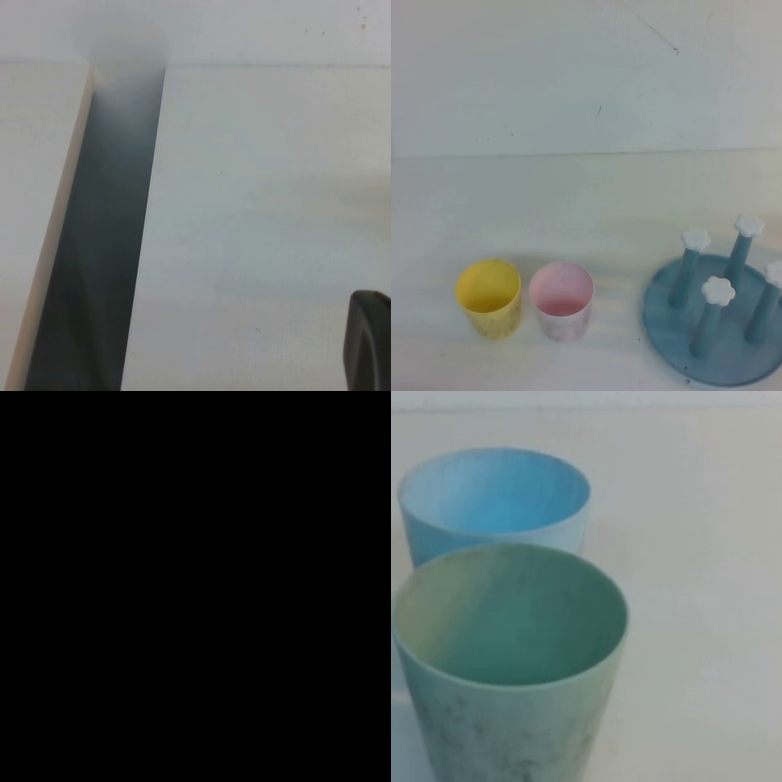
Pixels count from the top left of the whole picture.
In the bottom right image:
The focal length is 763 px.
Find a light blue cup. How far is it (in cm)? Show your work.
Location: (492, 500)
Endpoints: (401, 511), (591, 495)
Size in pixels = √((591 − 401)² + (511 − 495)²) = 191 px
Real size ≈ 8.3 cm
Distance from the camera = focal length × real size / size in pixels = 763 × 8.3 / 191 = 33.2 cm
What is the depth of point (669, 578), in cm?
41.4
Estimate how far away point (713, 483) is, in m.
0.493
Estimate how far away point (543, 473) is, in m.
0.340
